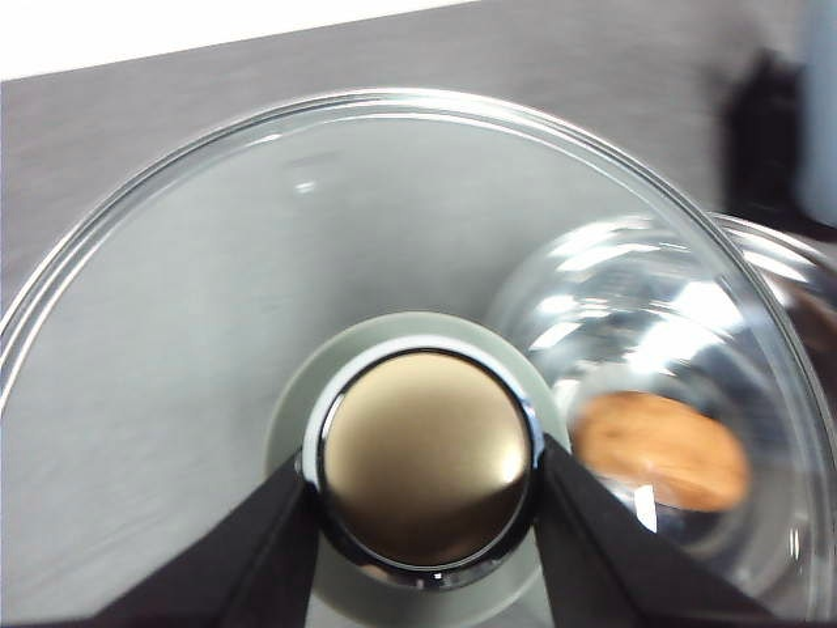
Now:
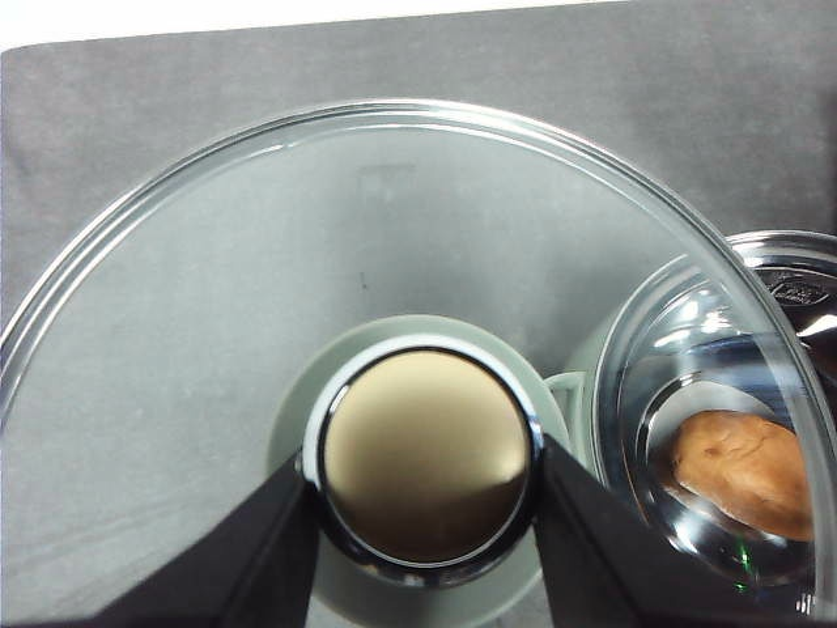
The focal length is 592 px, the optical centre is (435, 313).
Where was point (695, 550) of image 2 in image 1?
hidden
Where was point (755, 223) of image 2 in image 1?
hidden
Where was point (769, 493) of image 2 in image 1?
[675, 470]
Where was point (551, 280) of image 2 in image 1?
[455, 283]
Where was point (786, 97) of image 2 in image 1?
[664, 75]
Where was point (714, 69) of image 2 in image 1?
[593, 55]
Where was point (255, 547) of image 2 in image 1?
on the gripper
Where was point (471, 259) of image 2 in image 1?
[373, 271]
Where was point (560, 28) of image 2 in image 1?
[439, 29]
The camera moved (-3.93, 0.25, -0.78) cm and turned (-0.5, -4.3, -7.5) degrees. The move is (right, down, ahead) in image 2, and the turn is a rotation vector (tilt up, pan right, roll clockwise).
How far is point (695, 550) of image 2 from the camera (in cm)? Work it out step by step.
Match in image 1: hidden, so can't triangulate
Depth ≈ 36.1 cm
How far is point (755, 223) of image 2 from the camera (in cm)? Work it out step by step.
Match in image 1: hidden, so can't triangulate
Depth ≈ 50.6 cm
